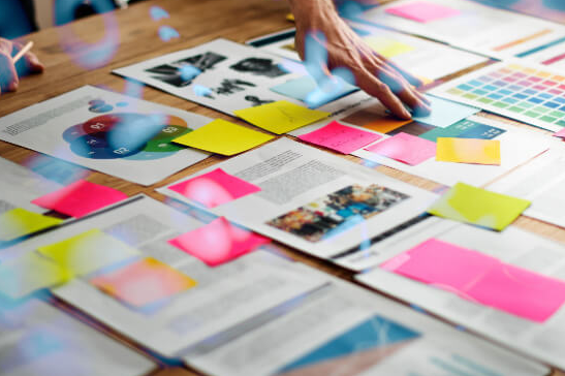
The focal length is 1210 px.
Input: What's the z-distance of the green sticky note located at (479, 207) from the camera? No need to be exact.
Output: Approximately 106cm
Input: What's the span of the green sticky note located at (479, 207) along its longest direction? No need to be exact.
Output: Approximately 8cm
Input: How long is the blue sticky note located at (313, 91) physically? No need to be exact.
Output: Approximately 9cm
